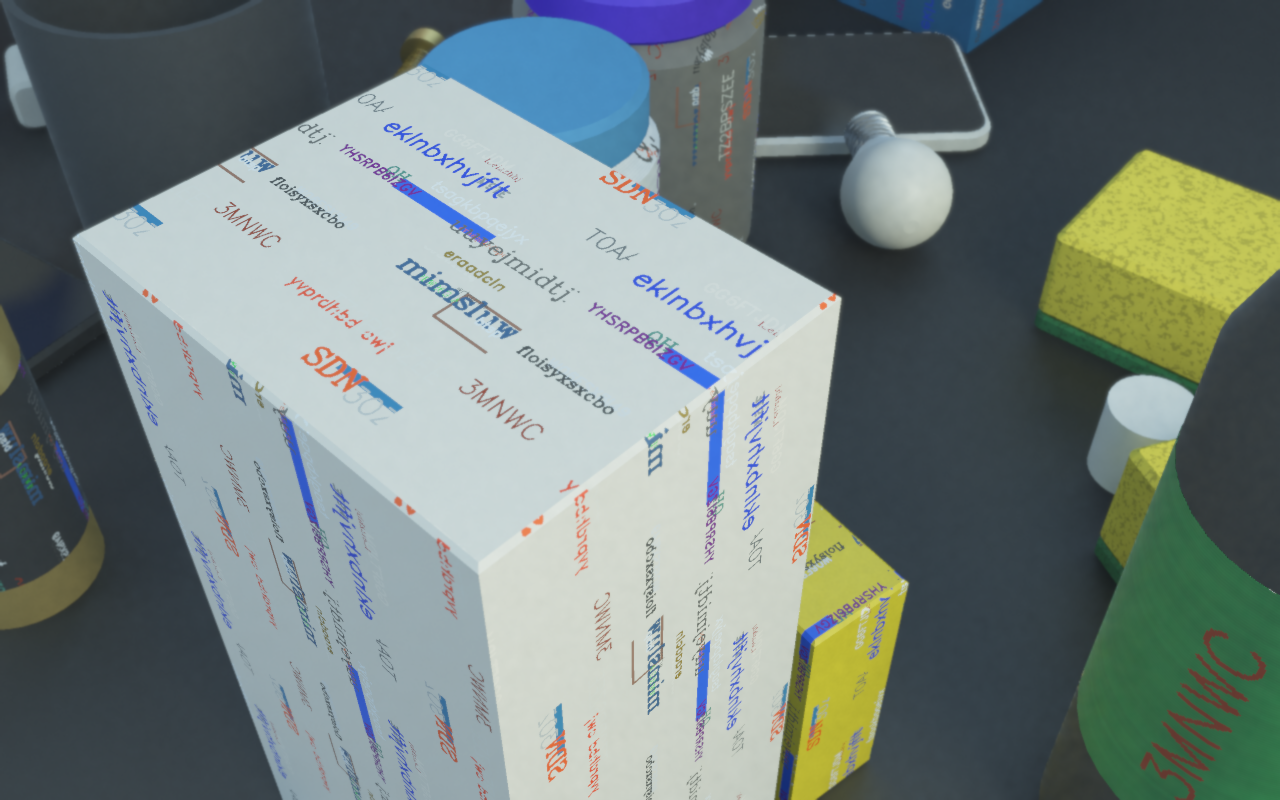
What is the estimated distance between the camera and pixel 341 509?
17.4cm

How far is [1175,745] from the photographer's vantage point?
249 mm

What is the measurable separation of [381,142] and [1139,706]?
17.2 cm

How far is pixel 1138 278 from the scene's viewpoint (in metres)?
0.395

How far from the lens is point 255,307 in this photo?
0.183 meters

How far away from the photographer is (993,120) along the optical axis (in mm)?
515

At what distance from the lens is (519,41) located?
0.339 m

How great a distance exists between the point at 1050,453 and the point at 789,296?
0.759 feet

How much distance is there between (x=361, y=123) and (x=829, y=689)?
0.485 feet

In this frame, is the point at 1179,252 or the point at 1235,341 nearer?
the point at 1235,341

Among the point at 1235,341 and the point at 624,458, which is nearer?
the point at 624,458

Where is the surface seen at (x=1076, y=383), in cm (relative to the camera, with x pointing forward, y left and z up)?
(41.3, -13.3, 0.5)

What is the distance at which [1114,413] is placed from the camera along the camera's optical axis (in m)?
0.368

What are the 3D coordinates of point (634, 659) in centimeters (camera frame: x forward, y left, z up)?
(19.5, 0.1, -3.7)

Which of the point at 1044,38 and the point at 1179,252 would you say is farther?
the point at 1044,38

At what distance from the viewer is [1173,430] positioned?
14.31 inches

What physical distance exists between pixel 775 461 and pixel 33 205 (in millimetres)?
375
